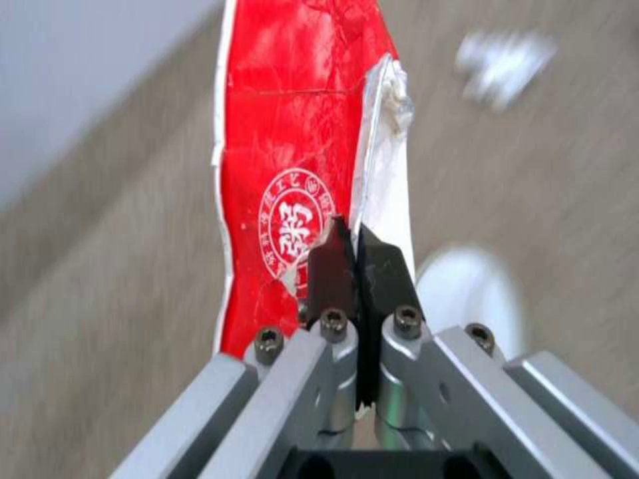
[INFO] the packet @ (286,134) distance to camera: 6.3 inches
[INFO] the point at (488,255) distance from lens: 12.9 inches
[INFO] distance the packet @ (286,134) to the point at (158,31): 22.0 inches
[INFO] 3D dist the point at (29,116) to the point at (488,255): 25.0 inches
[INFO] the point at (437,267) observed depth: 12.2 inches
